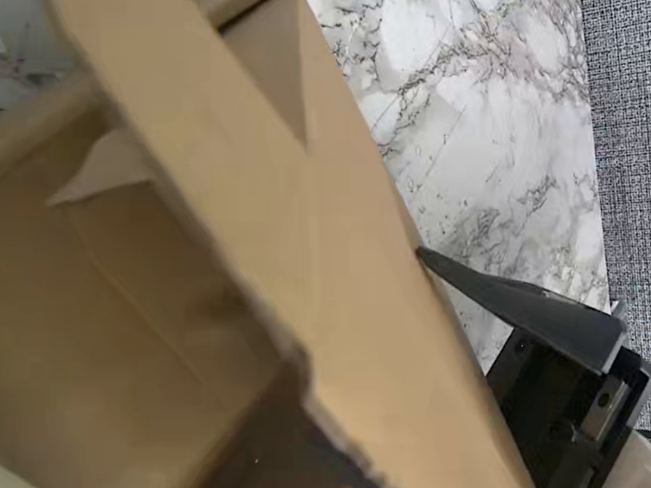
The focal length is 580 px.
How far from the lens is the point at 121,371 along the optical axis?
0.220m

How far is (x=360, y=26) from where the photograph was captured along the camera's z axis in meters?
0.332

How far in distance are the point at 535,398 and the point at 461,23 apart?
11.15 inches

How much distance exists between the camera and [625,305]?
75.7 centimetres

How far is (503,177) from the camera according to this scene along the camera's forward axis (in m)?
0.462

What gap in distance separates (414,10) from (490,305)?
0.773ft

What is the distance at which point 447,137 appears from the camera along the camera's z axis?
1.308ft

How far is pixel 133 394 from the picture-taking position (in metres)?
0.222

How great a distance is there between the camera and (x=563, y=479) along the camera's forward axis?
194 mm

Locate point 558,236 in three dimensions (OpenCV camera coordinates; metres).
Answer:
(0.236, -0.007, 0.555)

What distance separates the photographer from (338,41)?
0.318 meters

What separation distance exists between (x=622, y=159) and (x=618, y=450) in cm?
61.2

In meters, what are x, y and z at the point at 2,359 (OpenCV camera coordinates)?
(-0.084, 0.030, 0.198)

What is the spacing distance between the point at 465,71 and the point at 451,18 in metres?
0.036

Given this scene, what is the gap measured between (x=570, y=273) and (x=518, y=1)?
26.5 centimetres

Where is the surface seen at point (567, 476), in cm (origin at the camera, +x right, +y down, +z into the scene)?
(8.6, 7.9, 19.4)

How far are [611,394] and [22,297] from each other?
194 millimetres

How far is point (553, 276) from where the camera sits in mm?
541
